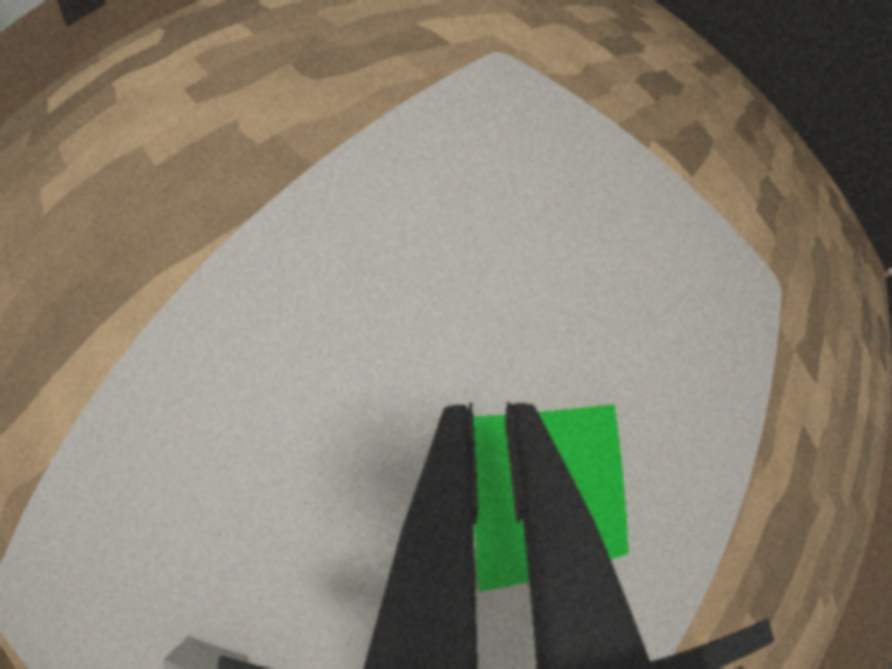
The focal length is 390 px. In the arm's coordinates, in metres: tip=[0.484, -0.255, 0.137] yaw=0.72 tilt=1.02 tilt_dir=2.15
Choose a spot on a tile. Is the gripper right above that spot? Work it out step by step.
Tile: pixel (589, 466)
Spot straight below the gripper: (439, 431)
Offset right in the image ≈ 0.075 m
Offset up in the image ≈ -0.019 m
Image right, in the arm's axes = (cos(yaw), sin(yaw)) = (cos(0.72), sin(0.72)) = (0.752, 0.659)
Image up, in the arm's axes = (-sin(yaw), cos(yaw)) = (-0.659, 0.752)
Move = offset right × image right + offset up × image up = 0.075 × (0.752, 0.659) + (-0.019) × (-0.659, 0.752) = (0.069, 0.035) m
New position = tip + move = (0.484, -0.255) + (0.069, 0.035) = (0.553, -0.220) m
Length of the move = √(0.069² + 0.035²) = 0.077 m
Lined up (within 0.02 m)? 0.077 ≥ 0.02, so no
